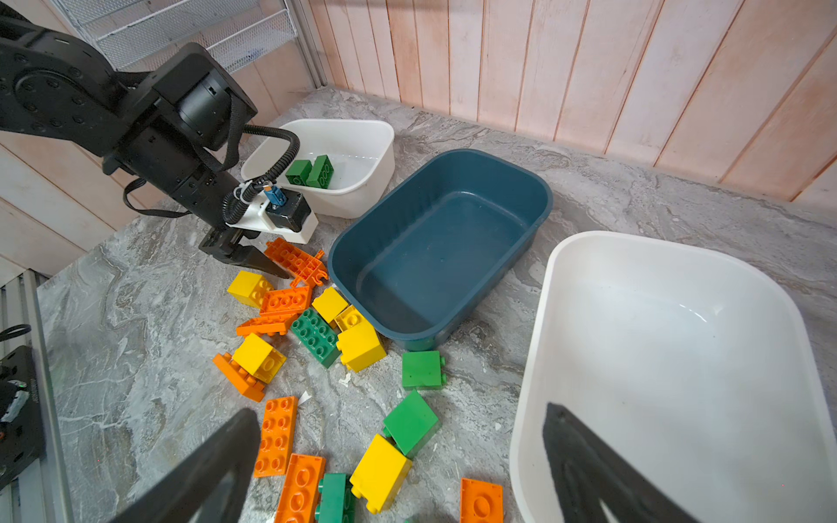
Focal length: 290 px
### Checking alignment with the white tub at (358, 199): does the arm go left or right?
left

### 50 cm forward along the gripper axis — would that still leave it short of the white tub at (358, 199)?
no

